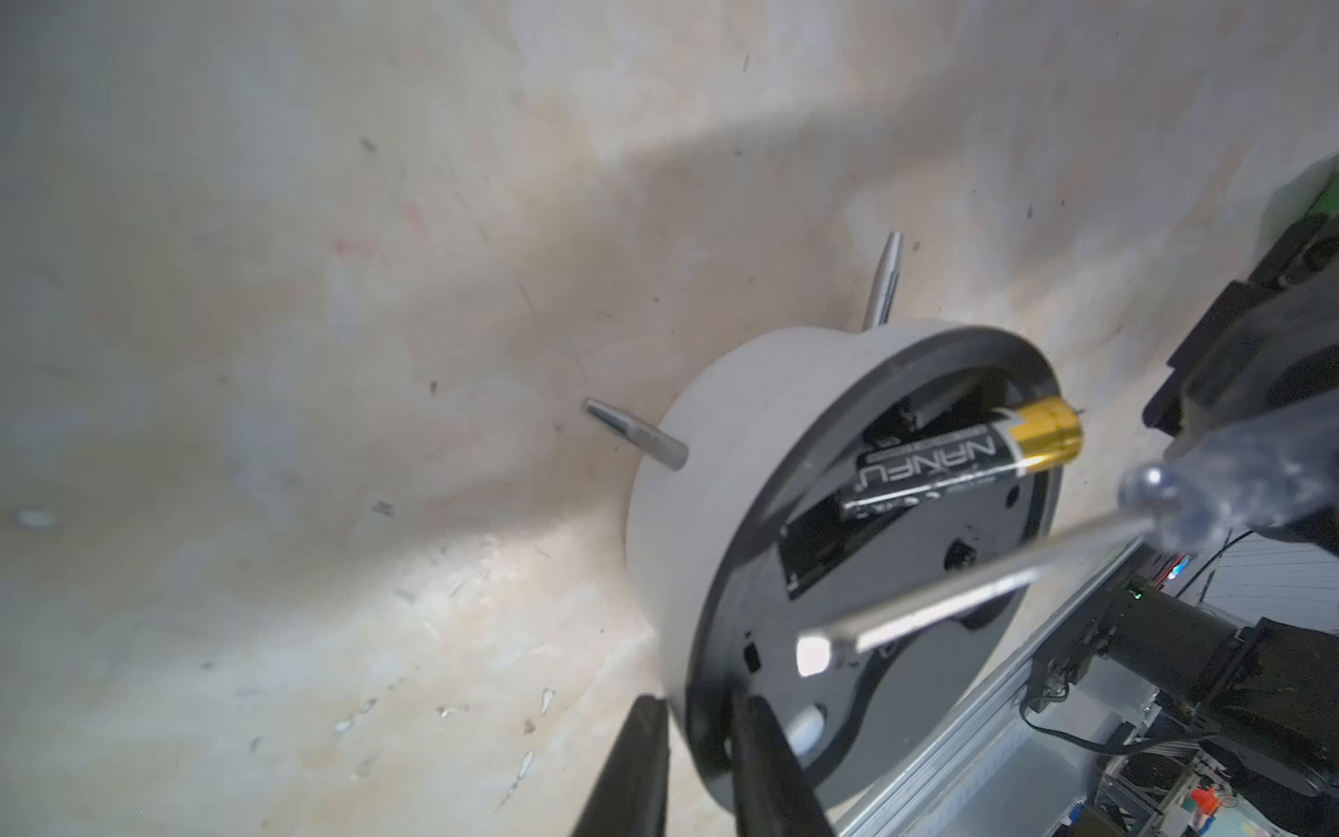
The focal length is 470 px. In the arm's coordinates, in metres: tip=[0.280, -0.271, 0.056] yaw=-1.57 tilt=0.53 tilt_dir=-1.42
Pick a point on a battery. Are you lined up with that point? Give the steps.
Battery: pixel (941, 463)
Where the gripper would land: (607, 585)
Offset right in the image ≈ 0.048 m
Offset up in the image ≈ 0.044 m
Image right, in the arm's axes = (cos(yaw), sin(yaw)) = (cos(-1.57), sin(-1.57)) = (0.001, -1.000)
Image up, in the arm's axes = (-sin(yaw), cos(yaw)) = (1.000, 0.001)
Move = offset right · image right + offset up · image up = 0.048 · (0.001, -1.000) + 0.044 · (1.000, 0.001) = (0.044, -0.048) m
New position = tip + move = (0.280, -0.271) + (0.044, -0.048) = (0.324, -0.319) m
Distance to move = √(0.044² + (-0.048)²) = 0.065 m
Lined up (within 0.02 m)? 0.065 ≥ 0.02, so no
